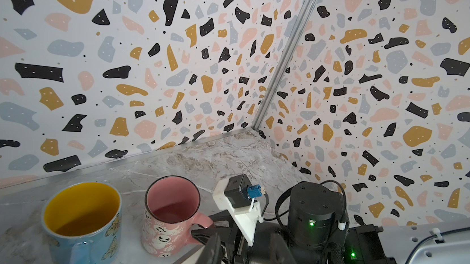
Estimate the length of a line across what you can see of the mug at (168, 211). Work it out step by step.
Real size ≈ 12.4 cm
Edges: (157, 180), (182, 246)
Size in pixels = √((182 − 157)² + (246 − 180)²) = 71 px
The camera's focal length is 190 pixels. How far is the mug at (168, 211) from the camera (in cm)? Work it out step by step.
Depth = focal length × real size / size in pixels = 190 × 12.4 / 71 = 33.2 cm
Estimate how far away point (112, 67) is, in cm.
37.5
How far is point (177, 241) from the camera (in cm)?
33.3
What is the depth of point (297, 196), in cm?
24.7
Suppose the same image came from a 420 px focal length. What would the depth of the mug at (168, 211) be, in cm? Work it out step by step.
Depth = focal length × real size / size in pixels = 420 × 12.4 / 71 = 73.4 cm
